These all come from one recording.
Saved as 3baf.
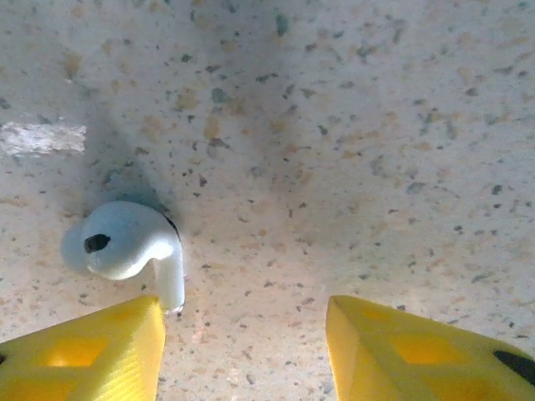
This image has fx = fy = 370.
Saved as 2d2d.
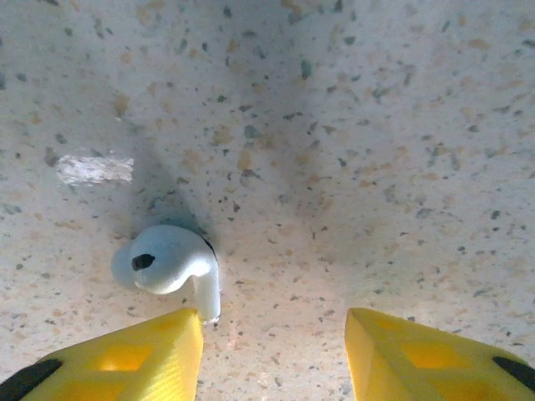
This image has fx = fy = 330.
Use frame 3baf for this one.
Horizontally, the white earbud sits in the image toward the left.
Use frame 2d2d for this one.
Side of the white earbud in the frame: left.
